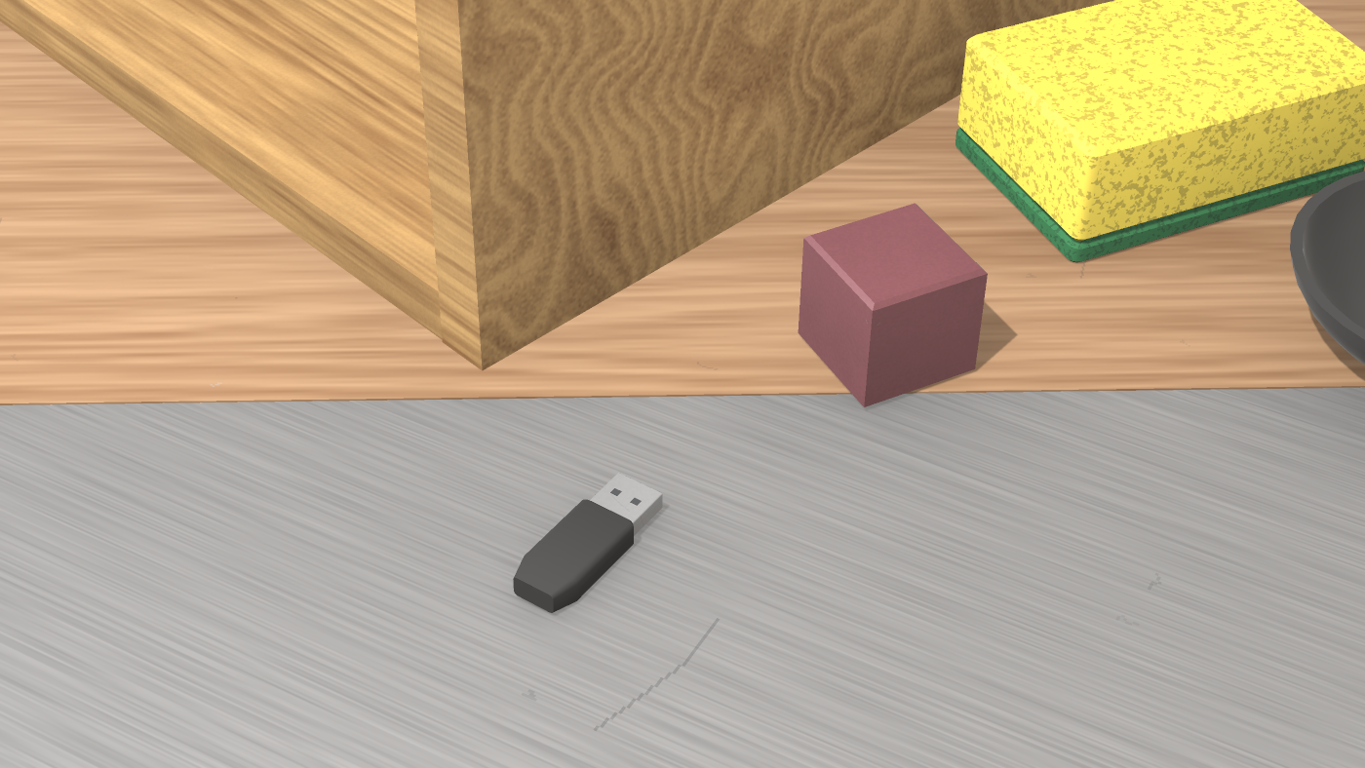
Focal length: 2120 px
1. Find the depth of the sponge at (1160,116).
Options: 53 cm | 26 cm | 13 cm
53 cm
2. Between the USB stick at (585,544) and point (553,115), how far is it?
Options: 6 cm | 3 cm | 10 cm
10 cm
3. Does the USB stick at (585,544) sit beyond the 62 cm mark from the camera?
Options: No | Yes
No
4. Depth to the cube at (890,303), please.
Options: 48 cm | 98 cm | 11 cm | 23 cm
48 cm
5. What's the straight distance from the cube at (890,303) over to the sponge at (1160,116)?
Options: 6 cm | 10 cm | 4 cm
10 cm
